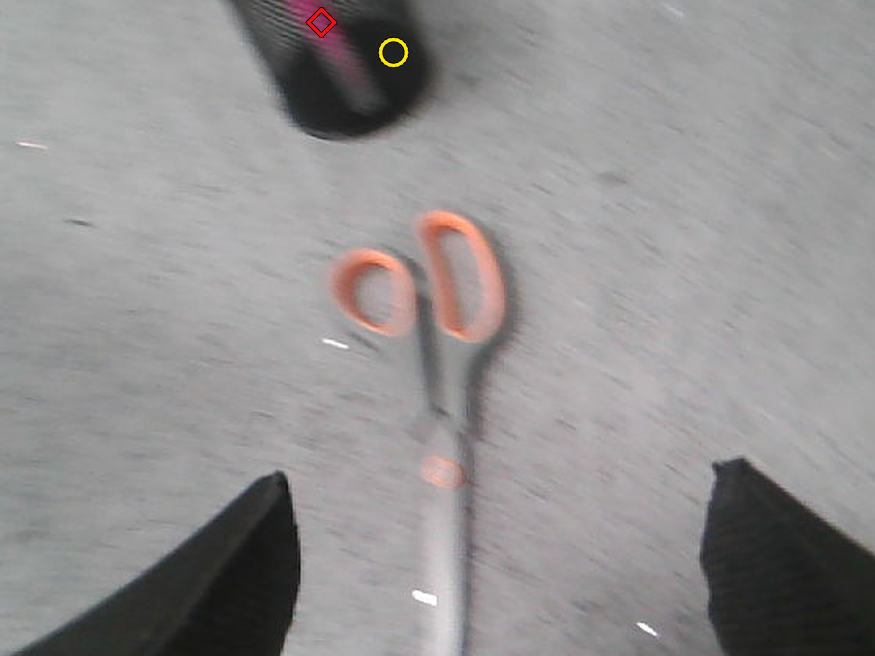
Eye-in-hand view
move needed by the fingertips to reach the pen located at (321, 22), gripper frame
3.0 inches to the left; 2.9 inches up; 10.0 inches forward
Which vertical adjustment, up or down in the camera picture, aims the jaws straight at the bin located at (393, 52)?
Up
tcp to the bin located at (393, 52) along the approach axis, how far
About 11.3 inches
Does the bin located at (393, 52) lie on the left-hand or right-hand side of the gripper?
Left
